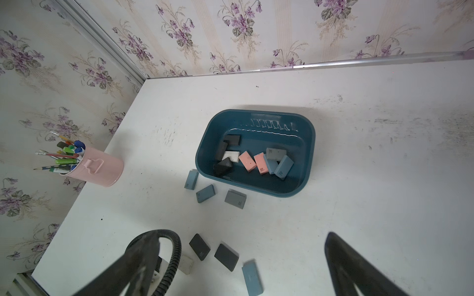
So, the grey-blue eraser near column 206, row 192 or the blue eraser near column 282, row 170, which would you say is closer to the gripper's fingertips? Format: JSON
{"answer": "blue eraser"}
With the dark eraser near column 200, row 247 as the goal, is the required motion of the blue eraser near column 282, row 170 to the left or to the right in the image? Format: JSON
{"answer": "left"}
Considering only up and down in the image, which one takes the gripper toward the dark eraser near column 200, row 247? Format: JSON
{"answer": "down"}
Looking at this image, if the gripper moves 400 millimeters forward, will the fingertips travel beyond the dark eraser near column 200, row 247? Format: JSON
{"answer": true}
